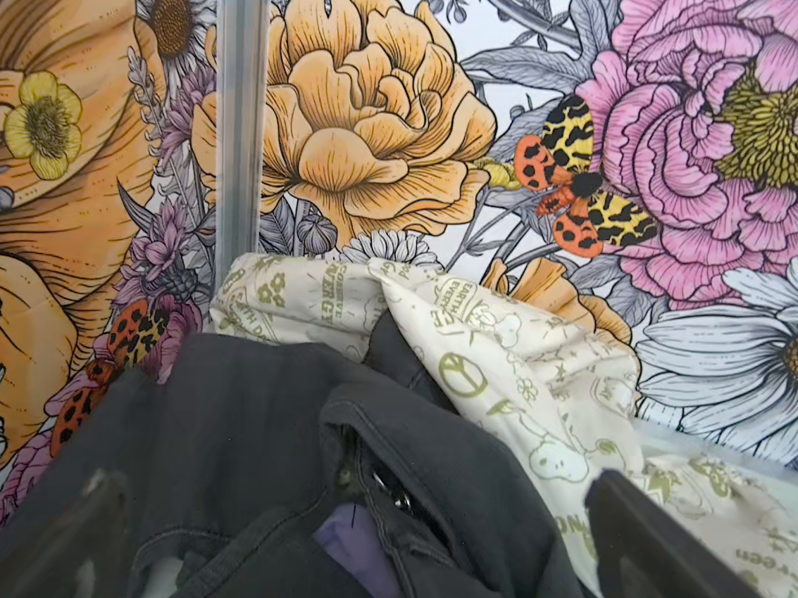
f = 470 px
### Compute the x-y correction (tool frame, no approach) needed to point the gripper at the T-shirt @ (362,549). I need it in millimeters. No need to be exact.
4 mm right and 192 mm down.

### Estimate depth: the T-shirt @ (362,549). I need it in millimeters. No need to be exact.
278 mm.

